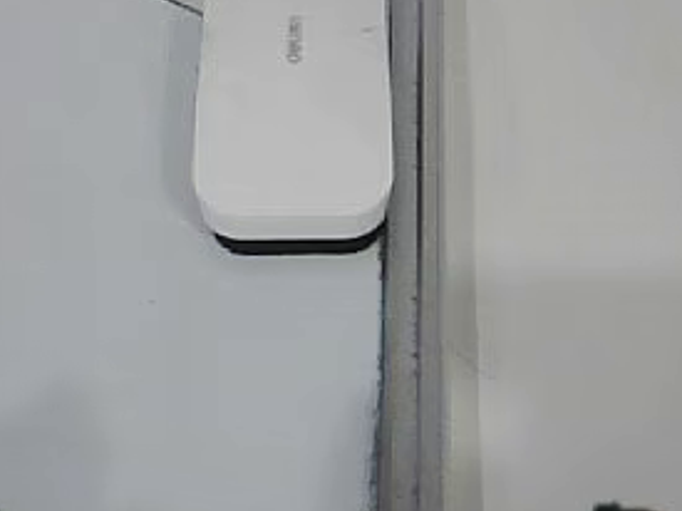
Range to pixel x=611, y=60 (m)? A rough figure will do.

I'd say 0.44 m.

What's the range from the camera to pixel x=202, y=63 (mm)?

Depth: 396 mm.

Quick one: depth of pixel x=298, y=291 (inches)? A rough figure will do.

Its depth is about 15 in.

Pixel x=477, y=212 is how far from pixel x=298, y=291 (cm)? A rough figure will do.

7 cm or so.

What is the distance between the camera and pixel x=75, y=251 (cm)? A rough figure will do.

Pixel x=75, y=251 sits about 38 cm away.

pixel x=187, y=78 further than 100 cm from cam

No

